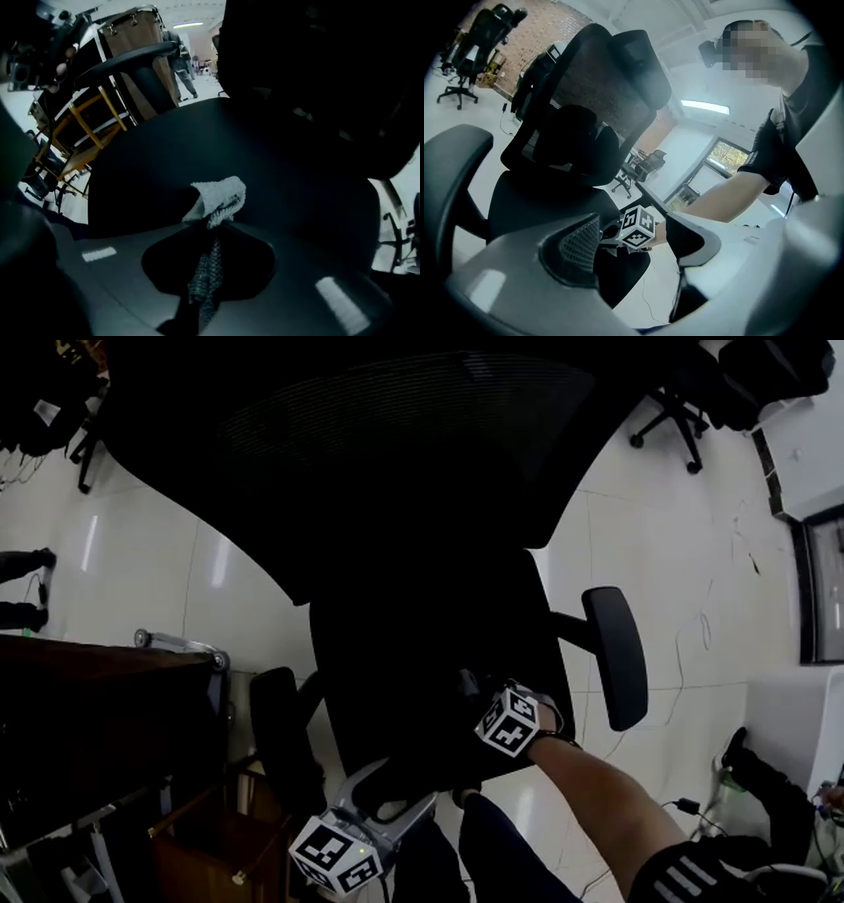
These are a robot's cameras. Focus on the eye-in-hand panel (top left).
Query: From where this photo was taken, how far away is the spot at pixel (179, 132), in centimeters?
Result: 20.9 cm
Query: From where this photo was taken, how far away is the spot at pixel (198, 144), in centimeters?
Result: 18.8 cm
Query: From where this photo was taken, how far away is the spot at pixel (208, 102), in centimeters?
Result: 27.7 cm
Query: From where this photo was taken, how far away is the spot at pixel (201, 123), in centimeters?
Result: 22.0 cm
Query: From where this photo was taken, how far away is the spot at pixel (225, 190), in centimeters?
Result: 10.2 cm
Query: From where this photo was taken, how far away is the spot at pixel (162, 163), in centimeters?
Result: 17.2 cm
